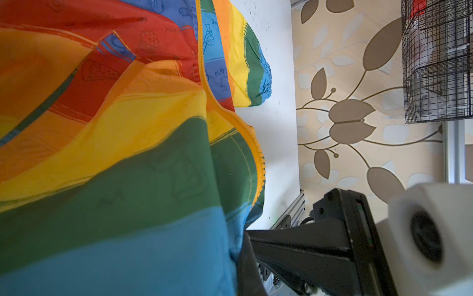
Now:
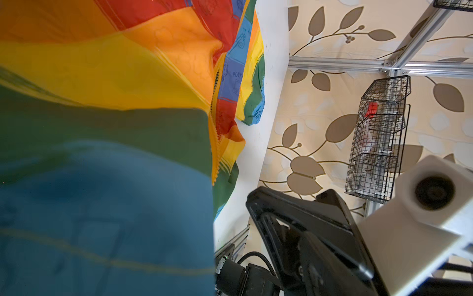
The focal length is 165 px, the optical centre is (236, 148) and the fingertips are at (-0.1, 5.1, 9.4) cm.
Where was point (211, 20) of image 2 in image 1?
[160, 51]
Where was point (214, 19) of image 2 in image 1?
[162, 48]
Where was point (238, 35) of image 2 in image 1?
[204, 35]
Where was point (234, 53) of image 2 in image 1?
[207, 55]
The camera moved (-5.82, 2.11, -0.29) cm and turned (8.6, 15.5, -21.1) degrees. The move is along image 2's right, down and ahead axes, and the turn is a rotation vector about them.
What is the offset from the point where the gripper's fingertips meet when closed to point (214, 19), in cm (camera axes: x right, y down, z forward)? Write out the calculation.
Same point in image 1: (162, 48)
Lens distortion: small
Corrected for the turn = (162, 48) rotated by (-8.6, -15.5, 21.1) degrees = (153, 40)
Disparity in x = 153 - 214 = -61 px
Pixels from centre = 153 - 236 = -83 px
Depth = (focal length * move right - pixels from centre * move ahead) / disparity = (165 * (-5.82) - (-83) * (-0.29)) / (-61) = (-960.3 - 24.07) / (-61) = -984.37 / (-61) = 16.1 cm
Right of the camera: about -2.2 cm
Down from the camera: about -11.8 cm
Offset = (right, down, depth) - fingertips = (-2.2, -11.8, 16.1) - (-0.1, 5.1, 9.4) = (-2.1, -16.9, 6.7) cm
Would the fingertips close on that exact spot? no
